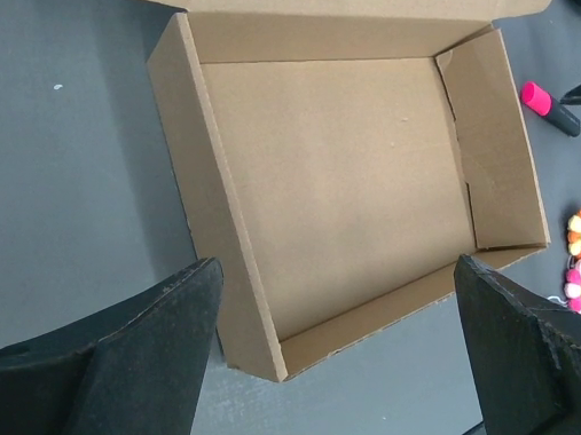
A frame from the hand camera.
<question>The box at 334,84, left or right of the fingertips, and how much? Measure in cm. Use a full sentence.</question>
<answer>The sideways correction needed to align the end effector with the box at 334,84 is 0.3 centimetres to the left.</answer>
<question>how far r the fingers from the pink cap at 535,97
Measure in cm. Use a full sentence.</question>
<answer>Measured at the fingertips, my distance to the pink cap at 535,97 is 40.1 centimetres.</answer>
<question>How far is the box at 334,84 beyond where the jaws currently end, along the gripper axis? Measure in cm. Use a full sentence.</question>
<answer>The box at 334,84 lies ahead of the gripper tips, along the gripper axis, by 20.2 centimetres.</answer>
